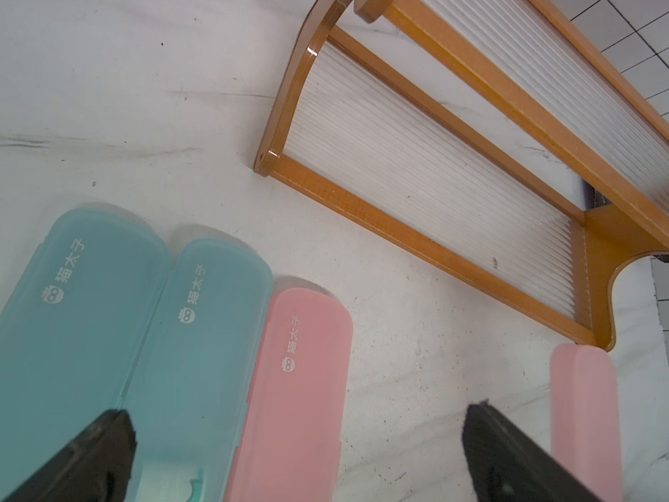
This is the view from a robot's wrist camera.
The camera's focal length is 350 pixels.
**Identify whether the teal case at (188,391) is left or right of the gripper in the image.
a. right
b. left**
b

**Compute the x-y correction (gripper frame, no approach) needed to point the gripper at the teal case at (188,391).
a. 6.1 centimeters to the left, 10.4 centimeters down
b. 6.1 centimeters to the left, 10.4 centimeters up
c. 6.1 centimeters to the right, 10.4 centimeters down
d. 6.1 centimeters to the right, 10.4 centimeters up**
a

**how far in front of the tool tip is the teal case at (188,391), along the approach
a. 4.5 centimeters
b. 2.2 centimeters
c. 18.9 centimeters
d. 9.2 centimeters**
d

